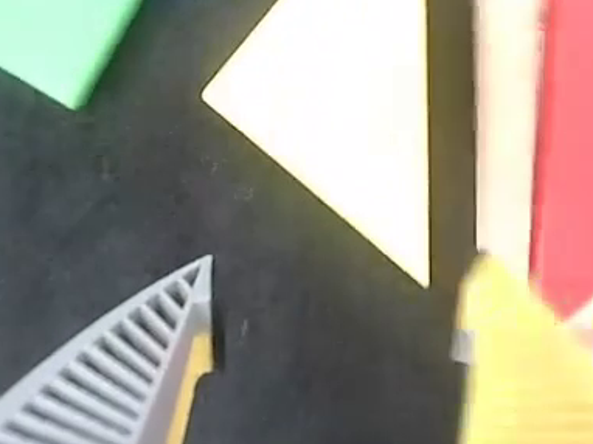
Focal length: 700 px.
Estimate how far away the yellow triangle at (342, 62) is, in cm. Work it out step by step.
Physical span ~ 4.4 cm
Opposite edges: (223, 64), (425, 61)
Span in the image = sqrt((425 - 223)**2 + (64 - 61)**2) = 202 px
Depth = focal length * physical span / span in the image = 700 * 4.4 / 202 = 15.2 cm
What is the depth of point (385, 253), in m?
0.168
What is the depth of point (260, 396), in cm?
17.9
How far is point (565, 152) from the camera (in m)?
0.156
